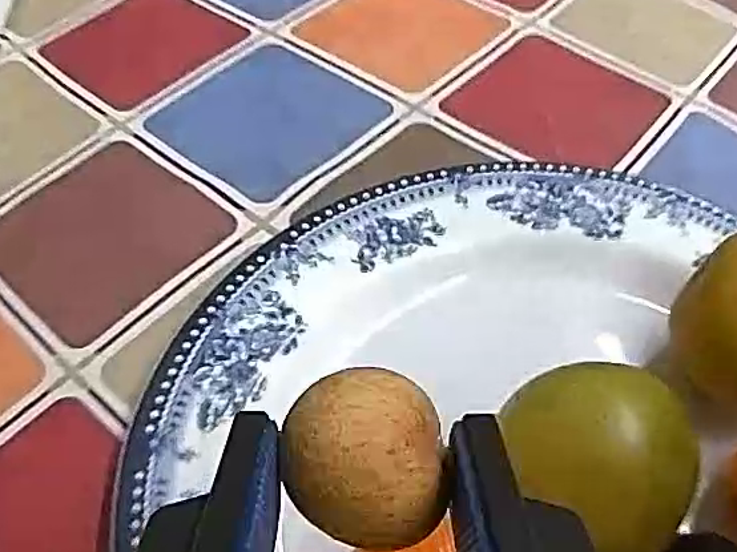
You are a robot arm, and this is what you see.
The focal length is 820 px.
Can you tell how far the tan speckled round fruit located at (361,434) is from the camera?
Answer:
~10.7 centimetres
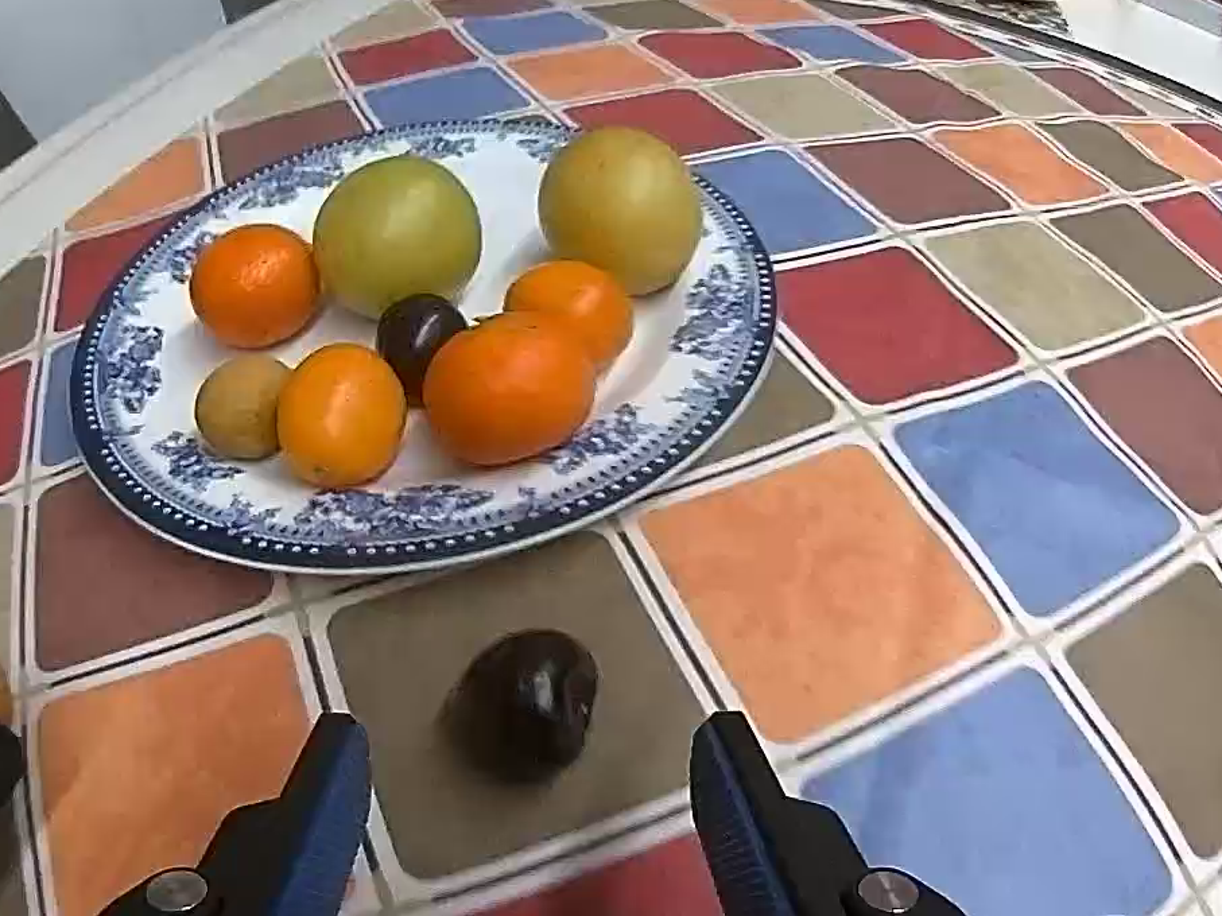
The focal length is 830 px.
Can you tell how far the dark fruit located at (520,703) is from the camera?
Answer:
~14.7 centimetres
